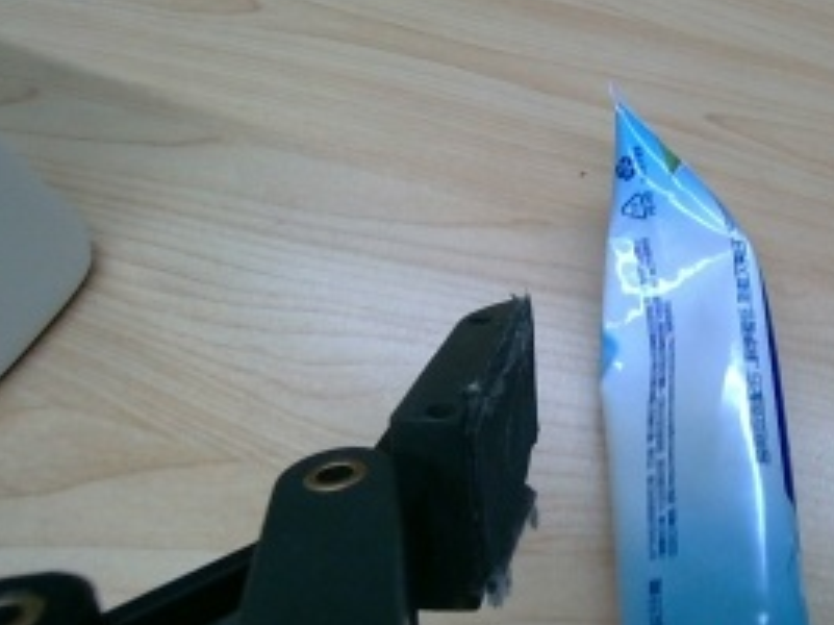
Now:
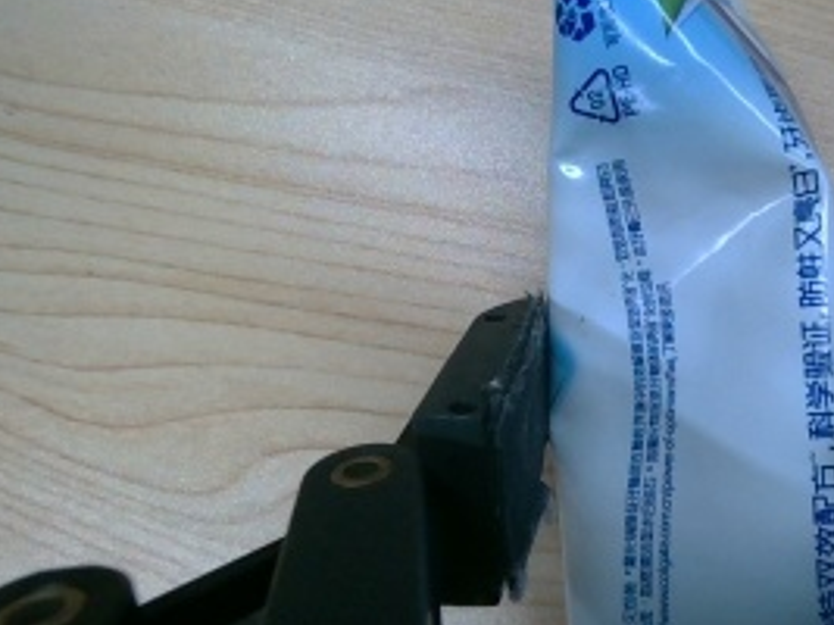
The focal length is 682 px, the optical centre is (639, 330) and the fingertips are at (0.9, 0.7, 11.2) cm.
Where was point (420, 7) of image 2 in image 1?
[521, 179]
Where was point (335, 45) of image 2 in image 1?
[471, 195]
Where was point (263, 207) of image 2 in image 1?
[425, 279]
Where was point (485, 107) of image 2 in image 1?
[556, 231]
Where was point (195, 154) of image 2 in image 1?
[386, 249]
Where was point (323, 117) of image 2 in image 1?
[462, 232]
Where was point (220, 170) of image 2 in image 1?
[400, 257]
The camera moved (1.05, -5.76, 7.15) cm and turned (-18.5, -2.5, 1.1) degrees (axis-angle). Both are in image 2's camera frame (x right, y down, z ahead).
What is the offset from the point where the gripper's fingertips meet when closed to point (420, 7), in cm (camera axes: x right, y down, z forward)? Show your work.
Same point in image 1: (521, 179)
Lens distortion: small
Corrected for the turn = (521, 179) rotated by (18.5, 2.5, -1.1) degrees = (532, -75)
Parallax in x = 532 - 420 = 112 px
Pixels from centre = 532 - 639 = -107 px
Depth = (focal length * move right - pixels from centre * move ahead) / parallax = (682 * 1.05 - (-107) * 7.15) / 112 = (716.1 - (-765.05)) / 112 = 1481.15 / 112 = 13.2 cm
Right of the camera = (x - centre x) * depth / focal length = (420 - 639) * 13.2 / 682 = -4.2 cm
Down from the camera = (y - centre y) * depth / focal length = (7 - 330) * 13.2 / 682 = -6.3 cm
Offset = (right, down, depth) - fingertips = (-4.2, -6.3, 13.2) - (0.9, 0.7, 11.2) = (-5.1, -7.0, 2.0) cm
Would the fingertips close on that exact spot? no
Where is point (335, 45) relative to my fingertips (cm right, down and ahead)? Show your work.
Same point in image 1: (471, 195)
Lens distortion: small
Corrected for the turn = (471, 195) rotated by (18.5, 2.5, -1.1) degrees = (478, -52)
Parallax in x = 478 - 335 = 143 px
Pixels from centre = 478 - 639 = -161 px
Depth = (focal length * move right - pixels from centre * move ahead) / parallax = (682 * 1.05 - (-161) * 7.15) / 143 = (716.1 - (-1151.15)) / 143 = 1867.25 / 143 = 13.1 cm
Right of the camera = (x - centre x) * depth / focal length = (335 - 639) * 13.1 / 682 = -5.8 cm
Down from the camera = (y - centre y) * depth / focal length = (45 - 330) * 13.1 / 682 = -5.5 cm
Offset = (right, down, depth) - fingertips = (-5.8, -5.5, 13.1) - (0.9, 0.7, 11.2) = (-6.7, -6.2, 1.9) cm
Would the fingertips close on that exact spot? no
